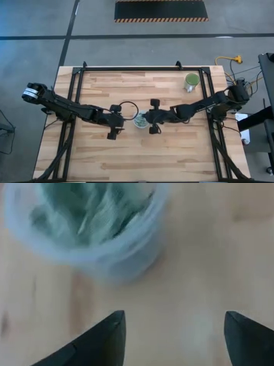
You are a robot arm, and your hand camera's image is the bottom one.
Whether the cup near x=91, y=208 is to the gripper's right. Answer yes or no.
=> No
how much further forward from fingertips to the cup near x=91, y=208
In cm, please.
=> 6.7
